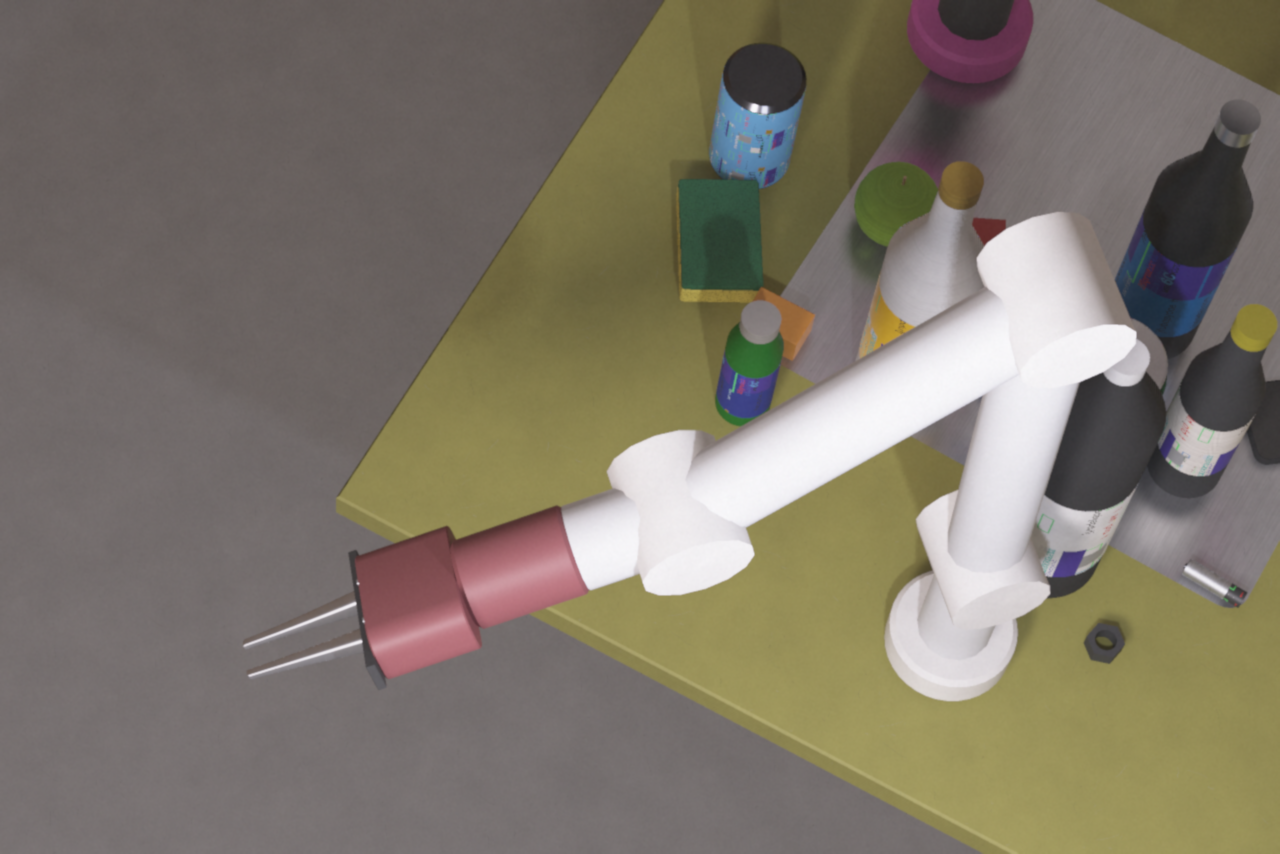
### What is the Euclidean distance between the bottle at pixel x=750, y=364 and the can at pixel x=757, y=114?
It's about 0.21 meters.

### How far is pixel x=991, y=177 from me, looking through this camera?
Roughly 2.59 meters.

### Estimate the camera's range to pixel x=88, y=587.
Close to 3.36 meters.

